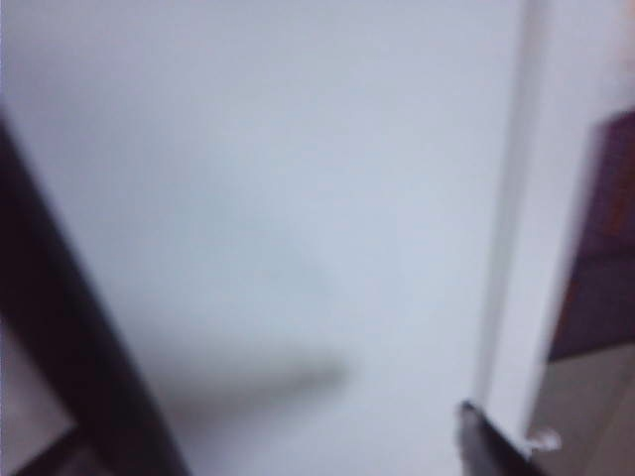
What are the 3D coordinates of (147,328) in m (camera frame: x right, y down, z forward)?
(-0.038, 0.019, 0.096)

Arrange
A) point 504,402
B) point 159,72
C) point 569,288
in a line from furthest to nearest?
1. point 569,288
2. point 504,402
3. point 159,72

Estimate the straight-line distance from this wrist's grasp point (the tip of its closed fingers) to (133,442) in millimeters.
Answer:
32

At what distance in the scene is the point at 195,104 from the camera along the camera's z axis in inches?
3.09

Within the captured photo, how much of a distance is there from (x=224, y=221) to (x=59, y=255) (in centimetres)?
2.9

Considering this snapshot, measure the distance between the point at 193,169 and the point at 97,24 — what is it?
0.086 feet

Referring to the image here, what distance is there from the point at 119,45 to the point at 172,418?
3.37 inches

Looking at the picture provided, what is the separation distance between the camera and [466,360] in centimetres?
13.3

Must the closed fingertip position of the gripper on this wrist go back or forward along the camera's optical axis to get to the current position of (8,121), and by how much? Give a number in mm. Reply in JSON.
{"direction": "back", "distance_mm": 22}

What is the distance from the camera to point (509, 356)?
0.136m

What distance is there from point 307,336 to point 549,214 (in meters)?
0.066

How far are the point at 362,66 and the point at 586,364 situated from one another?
1.690 metres

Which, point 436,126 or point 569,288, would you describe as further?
point 569,288

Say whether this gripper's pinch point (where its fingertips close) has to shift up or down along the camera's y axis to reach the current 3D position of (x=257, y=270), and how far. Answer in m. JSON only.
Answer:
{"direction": "up", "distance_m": 0.031}

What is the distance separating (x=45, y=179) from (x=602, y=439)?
221.8cm

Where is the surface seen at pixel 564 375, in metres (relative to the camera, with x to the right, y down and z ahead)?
(0.783, 0.448, 1.489)

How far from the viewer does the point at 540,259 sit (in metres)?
0.117

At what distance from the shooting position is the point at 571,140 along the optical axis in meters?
0.098

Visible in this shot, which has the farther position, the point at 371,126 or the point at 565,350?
the point at 565,350

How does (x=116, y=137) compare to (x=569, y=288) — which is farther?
(x=569, y=288)

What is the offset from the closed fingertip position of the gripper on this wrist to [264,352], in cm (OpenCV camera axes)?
(-0.6, -1.0, 1.4)

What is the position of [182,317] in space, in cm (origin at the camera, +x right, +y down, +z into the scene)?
(-3.1, 1.7, 9.7)

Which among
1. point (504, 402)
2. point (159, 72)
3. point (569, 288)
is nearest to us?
point (159, 72)

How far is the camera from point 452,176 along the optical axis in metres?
0.098

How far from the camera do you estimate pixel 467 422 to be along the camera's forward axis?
8.7 centimetres

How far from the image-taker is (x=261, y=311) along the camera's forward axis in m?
0.102

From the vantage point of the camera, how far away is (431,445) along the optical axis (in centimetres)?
15.3
